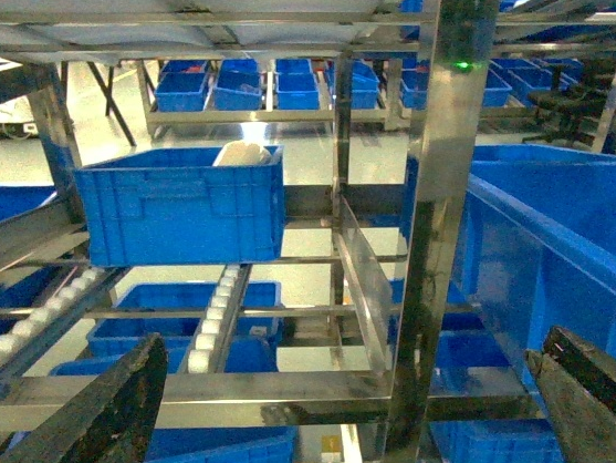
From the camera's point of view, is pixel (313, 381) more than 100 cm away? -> No.
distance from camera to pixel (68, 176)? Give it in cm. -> 108.7
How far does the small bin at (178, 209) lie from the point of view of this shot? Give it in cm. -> 71.5
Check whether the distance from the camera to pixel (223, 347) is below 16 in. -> No.
